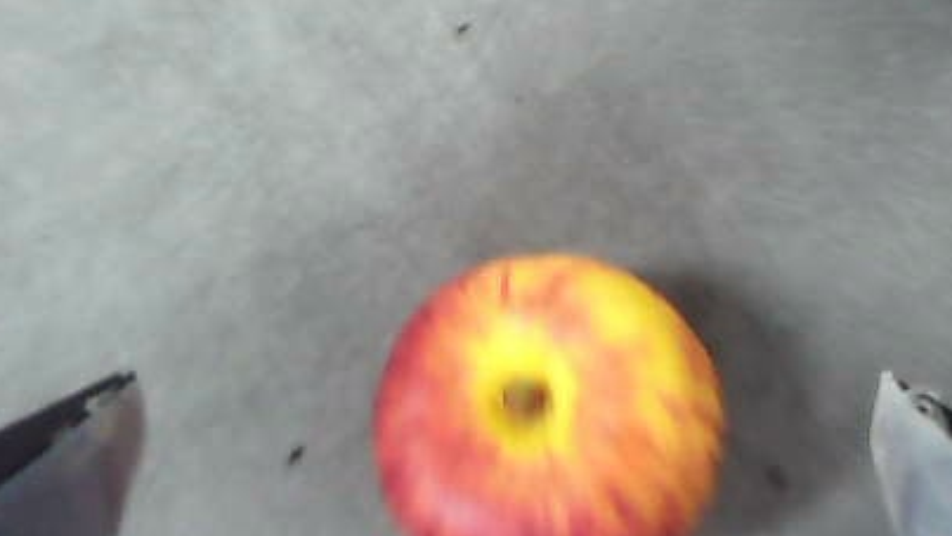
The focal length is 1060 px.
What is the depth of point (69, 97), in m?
0.32
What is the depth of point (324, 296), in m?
0.28
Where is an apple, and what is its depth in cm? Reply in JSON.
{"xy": [549, 419], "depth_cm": 20.1}
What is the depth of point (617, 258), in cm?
26.7
